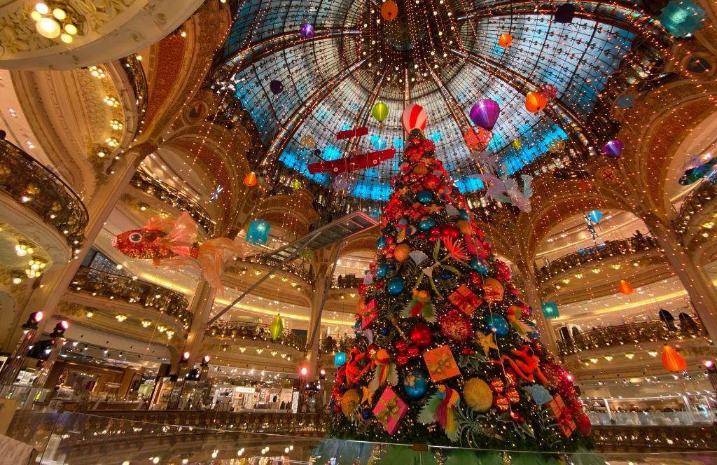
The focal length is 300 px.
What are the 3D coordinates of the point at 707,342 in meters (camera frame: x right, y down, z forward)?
(14.71, 4.62, 12.66)

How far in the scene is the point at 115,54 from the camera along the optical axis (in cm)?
287

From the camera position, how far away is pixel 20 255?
7.23m

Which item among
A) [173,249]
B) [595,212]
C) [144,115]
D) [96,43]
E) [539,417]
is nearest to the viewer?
[96,43]

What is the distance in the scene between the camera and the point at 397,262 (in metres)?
4.70

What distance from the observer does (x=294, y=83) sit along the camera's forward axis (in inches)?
624

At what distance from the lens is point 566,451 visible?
3184 millimetres

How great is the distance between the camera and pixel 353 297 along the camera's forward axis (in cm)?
2039

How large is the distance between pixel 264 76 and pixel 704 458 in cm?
1723

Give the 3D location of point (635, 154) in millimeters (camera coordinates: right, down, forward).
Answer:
(12773, -3601, 13852)

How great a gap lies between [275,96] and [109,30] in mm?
14446

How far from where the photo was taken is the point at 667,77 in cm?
1147

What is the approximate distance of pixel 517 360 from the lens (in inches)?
140

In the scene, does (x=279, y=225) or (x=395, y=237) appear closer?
(x=395, y=237)

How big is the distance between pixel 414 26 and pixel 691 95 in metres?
11.2

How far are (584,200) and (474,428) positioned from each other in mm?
18020

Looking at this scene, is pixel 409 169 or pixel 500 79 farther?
pixel 500 79

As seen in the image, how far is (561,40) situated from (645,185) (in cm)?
764

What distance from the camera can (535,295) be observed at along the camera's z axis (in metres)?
16.6

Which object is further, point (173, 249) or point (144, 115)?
point (144, 115)

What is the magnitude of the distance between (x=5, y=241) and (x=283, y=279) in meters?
12.7

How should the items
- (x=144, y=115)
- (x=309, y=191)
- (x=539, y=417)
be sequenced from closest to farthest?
(x=539, y=417) → (x=144, y=115) → (x=309, y=191)

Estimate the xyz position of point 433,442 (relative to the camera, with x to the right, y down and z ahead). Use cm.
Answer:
(82, 229, 329)
